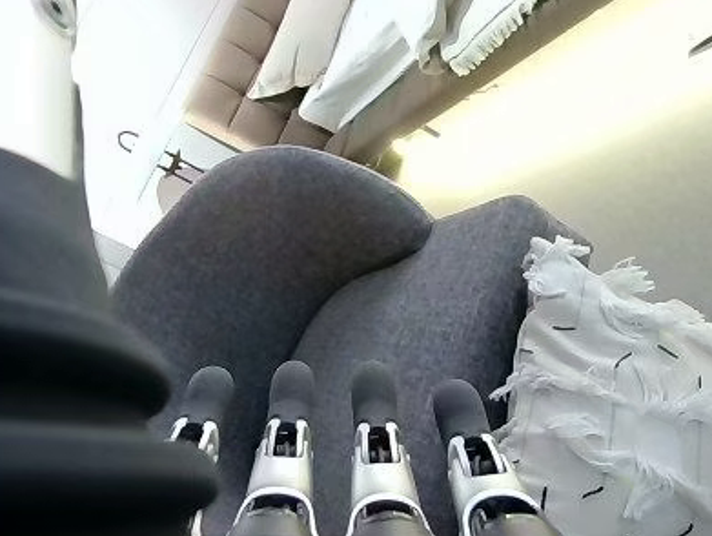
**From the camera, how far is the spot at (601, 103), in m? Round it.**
1.37

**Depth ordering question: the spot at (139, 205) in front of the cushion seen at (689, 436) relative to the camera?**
no

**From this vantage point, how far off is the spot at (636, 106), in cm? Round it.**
126

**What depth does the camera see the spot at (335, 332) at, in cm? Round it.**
101

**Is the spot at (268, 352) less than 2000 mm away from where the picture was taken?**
yes

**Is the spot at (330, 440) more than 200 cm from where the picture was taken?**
no

